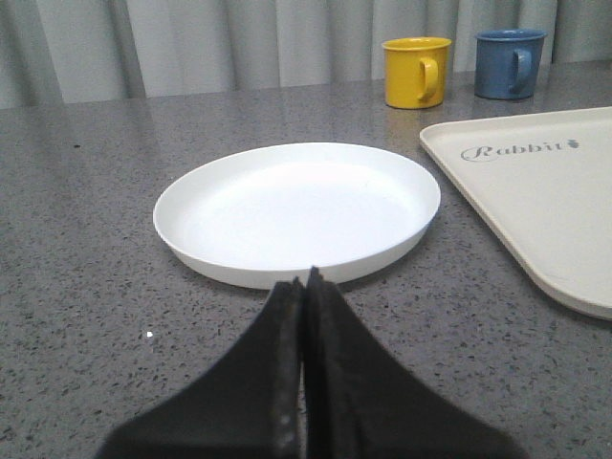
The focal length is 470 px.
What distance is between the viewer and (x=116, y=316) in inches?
9.49

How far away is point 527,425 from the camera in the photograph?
16.8 centimetres

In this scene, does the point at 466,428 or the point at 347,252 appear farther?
the point at 347,252

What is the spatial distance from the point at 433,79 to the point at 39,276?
420 millimetres

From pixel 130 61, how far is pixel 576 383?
68.6cm

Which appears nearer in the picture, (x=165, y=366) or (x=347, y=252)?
(x=165, y=366)

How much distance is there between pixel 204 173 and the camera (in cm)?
36.1

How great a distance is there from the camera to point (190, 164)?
0.44m

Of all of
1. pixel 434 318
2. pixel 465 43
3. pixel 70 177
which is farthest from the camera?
pixel 465 43

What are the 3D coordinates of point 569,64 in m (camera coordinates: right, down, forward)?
(0.393, -0.215, 0.708)

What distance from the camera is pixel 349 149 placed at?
38.6cm

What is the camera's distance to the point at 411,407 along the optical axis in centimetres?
6.7

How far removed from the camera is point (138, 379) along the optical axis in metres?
0.20

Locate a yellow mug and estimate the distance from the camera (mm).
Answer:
(417, 72), 525 mm

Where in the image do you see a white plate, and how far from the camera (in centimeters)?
[190, 215], 32.7 centimeters

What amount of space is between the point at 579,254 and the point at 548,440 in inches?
5.03

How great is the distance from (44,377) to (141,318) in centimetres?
4.8

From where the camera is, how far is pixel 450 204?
0.33m

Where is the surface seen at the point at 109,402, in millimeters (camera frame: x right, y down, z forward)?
(-80, 78, 191)
